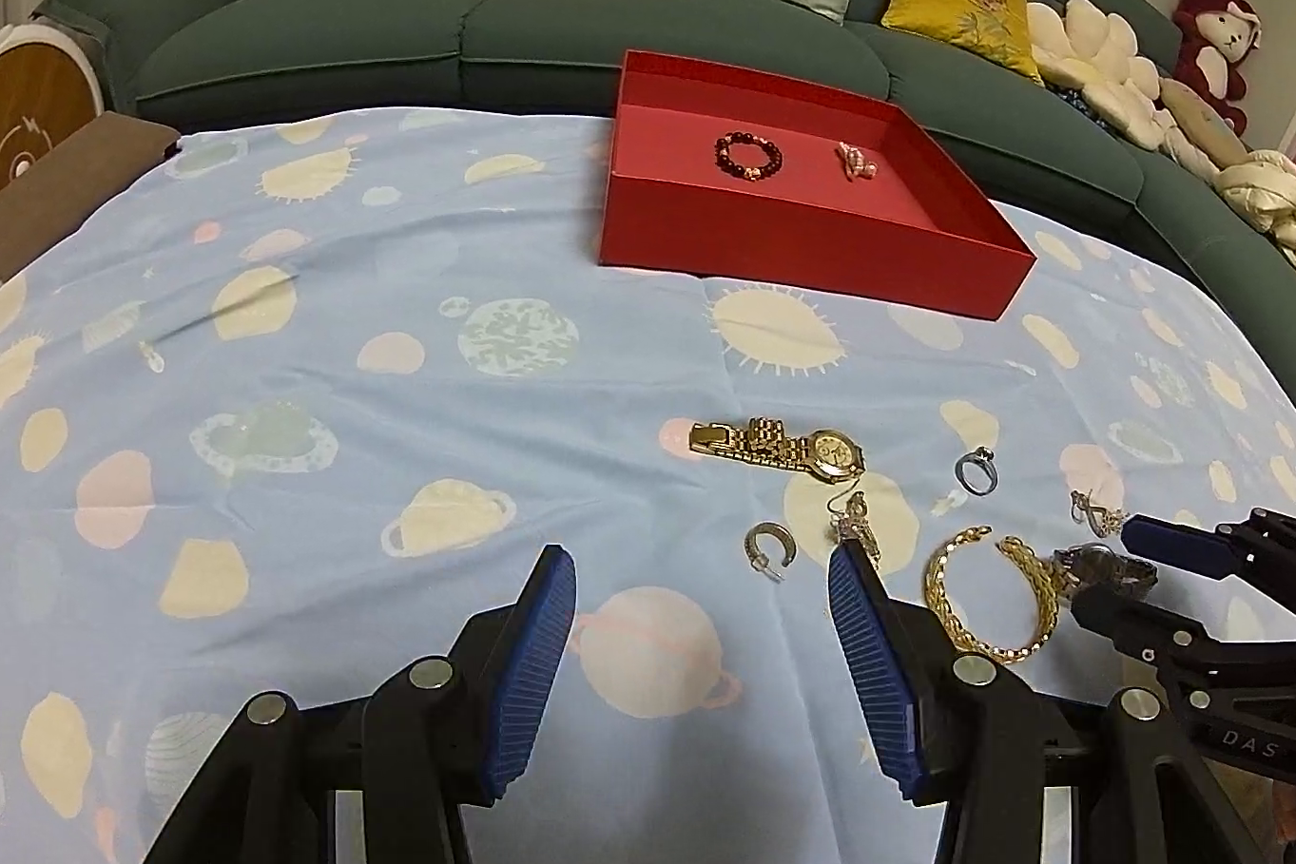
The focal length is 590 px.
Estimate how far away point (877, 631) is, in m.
0.090
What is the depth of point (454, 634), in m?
0.152
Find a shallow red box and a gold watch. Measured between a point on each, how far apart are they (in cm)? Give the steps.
Shallow red box: pixel (916, 235), depth ≈ 27.7 cm
Gold watch: pixel (825, 453), depth ≈ 22.7 cm
Offset in the image plane ≈ 12.2 cm
Depth offset = 27.7 - 22.7 = 5.0 cm
Straight-line distance = √(offset in the image plane² + depth offset²) = √(12.2² + 5.0²) = 13.2 cm
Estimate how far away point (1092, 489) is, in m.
0.247
